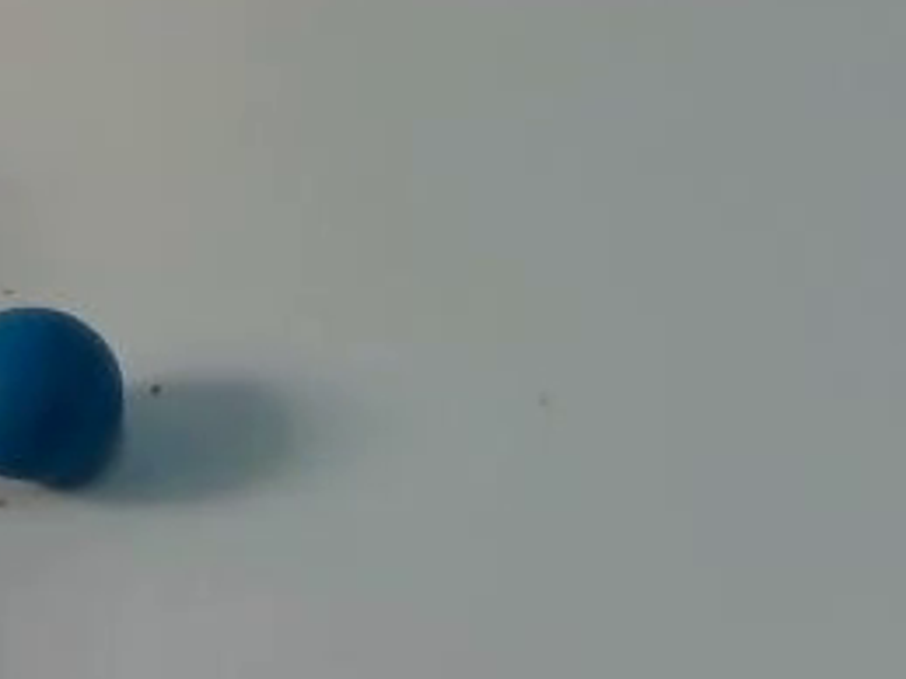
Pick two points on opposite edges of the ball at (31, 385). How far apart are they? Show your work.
Physical span ≈ 4.1 cm
Edge pixels: (31, 309), (31, 484)
Span in pixels = 484 − 309 = 175 px
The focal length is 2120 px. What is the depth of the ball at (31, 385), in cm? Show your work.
Distance = focal length × physical span / span in pixels = 2120 × 4.1 / 175 = 49.7 cm
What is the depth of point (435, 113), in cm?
59.8
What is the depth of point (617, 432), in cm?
51.1
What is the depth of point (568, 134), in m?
0.585
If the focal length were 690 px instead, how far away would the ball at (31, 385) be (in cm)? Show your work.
Distance = focal length × physical span / span in pixels = 690 × 4.1 / 175 = 16.2 cm
